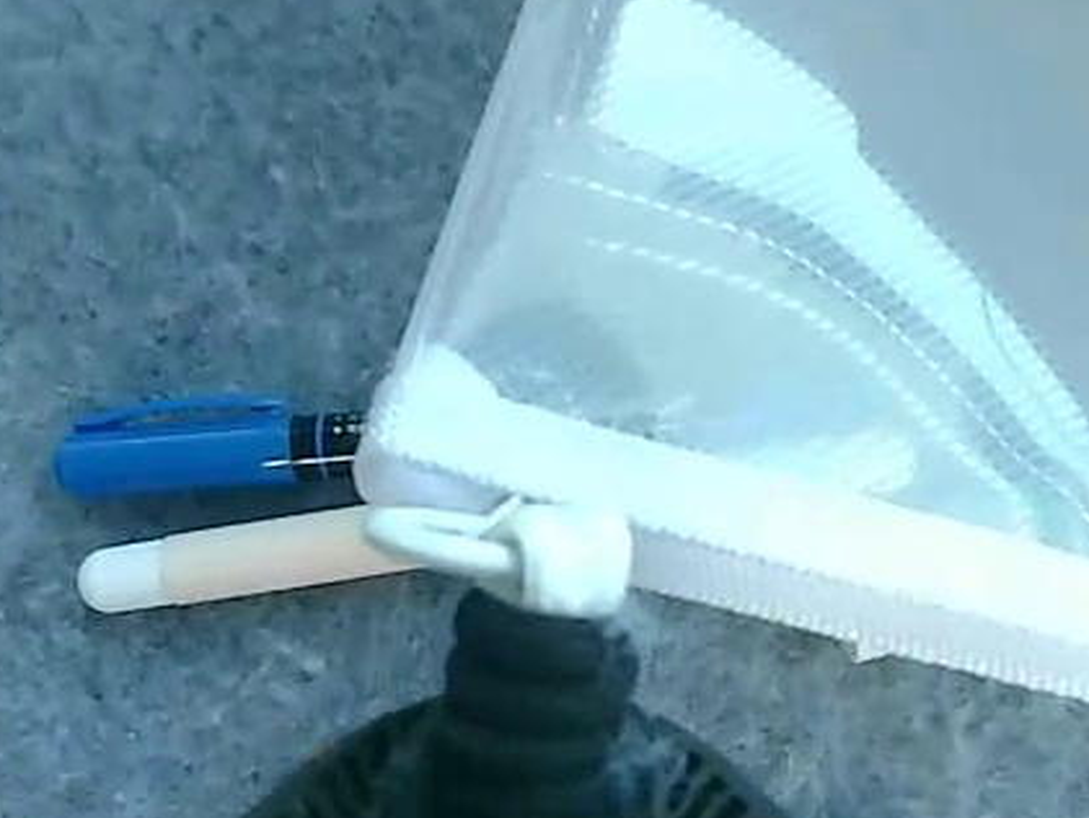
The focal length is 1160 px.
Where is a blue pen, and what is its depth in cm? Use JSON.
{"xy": [200, 443], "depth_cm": 19.4}
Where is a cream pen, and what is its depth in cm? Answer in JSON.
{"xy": [241, 570], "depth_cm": 19.4}
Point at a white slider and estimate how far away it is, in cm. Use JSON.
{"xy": [570, 560], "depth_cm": 11.5}
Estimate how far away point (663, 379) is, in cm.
18.6
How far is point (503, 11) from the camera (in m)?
0.21
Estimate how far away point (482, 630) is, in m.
0.12
